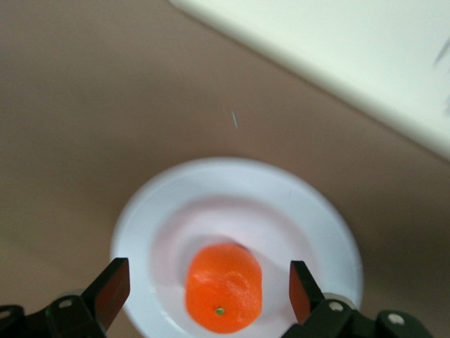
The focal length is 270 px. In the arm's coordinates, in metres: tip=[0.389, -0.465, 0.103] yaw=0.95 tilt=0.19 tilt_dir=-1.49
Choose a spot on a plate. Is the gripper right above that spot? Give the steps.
Plate: at (176, 211)
Going straight down, the gripper lands at: (229, 222)
Offset right in the picture ≈ -0.047 m
Offset up in the picture ≈ 0.011 m
Picture right, in the arm's axes = (cos(yaw), sin(yaw)) = (cos(0.95), sin(0.95)) = (0.582, 0.813)
Picture up, in the arm's axes = (-sin(yaw), cos(yaw)) = (-0.813, 0.582)
Move = offset right × picture right + offset up × picture up = -0.047 × (0.582, 0.813) + 0.011 × (-0.813, 0.582) = (-0.036, -0.032) m
Target = tip + move = (0.389, -0.465) + (-0.036, -0.032) = (0.353, -0.497) m
Distance to move = √((-0.036)² + (-0.032)²) = 0.048 m
Lined up (within 0.02 m)? 0.048 ≥ 0.02, so no
